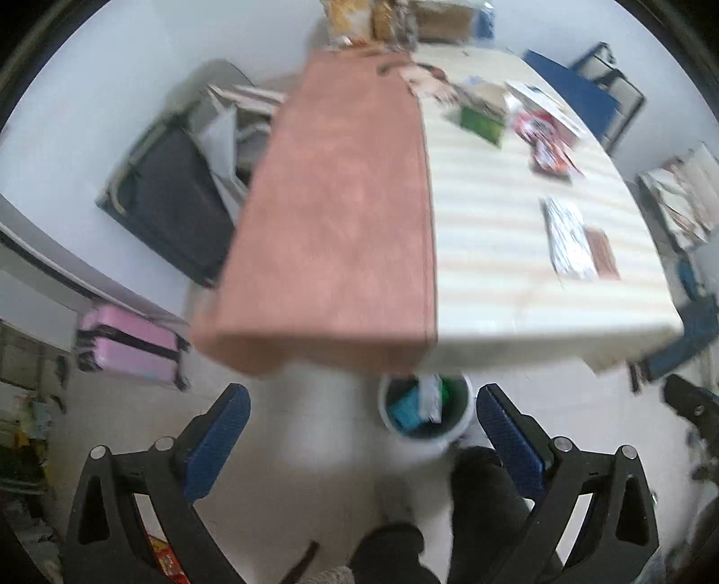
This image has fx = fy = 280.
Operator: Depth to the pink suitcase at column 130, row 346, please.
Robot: 73.7 centimeters
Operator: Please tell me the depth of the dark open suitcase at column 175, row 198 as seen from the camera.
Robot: 81.5 centimeters
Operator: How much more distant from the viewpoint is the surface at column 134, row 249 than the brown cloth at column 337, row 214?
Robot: 44.1 centimeters
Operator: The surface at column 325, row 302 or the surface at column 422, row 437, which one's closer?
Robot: the surface at column 325, row 302
